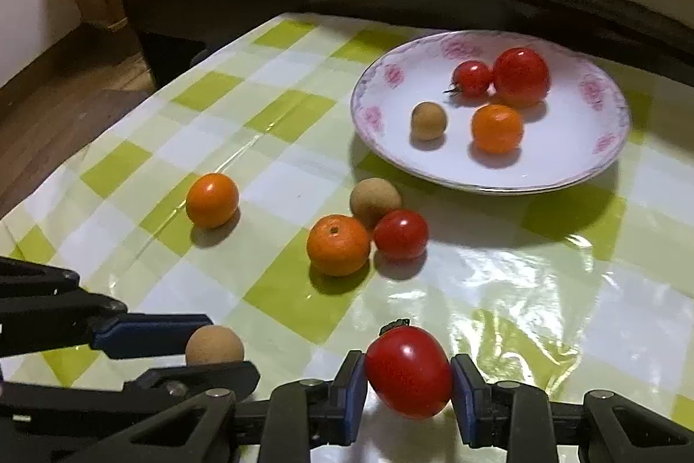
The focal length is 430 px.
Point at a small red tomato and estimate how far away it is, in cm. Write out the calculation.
Position in the image: (407, 367)
Endpoints: (383, 334), (438, 412)
Size in pixels = sqrt((438 - 383)**2 + (412 - 334)**2) = 95 px
Actual size ~ 3.1 cm
Depth = focal length * actual size / size in pixels = 430 * 3.1 / 95 = 14.0 cm
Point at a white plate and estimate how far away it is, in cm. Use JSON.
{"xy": [577, 132], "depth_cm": 26.6}
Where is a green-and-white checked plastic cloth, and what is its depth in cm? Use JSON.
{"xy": [664, 281], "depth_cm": 20.8}
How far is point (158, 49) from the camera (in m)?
0.754
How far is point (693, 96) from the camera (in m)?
0.261
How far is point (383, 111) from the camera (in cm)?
28.0
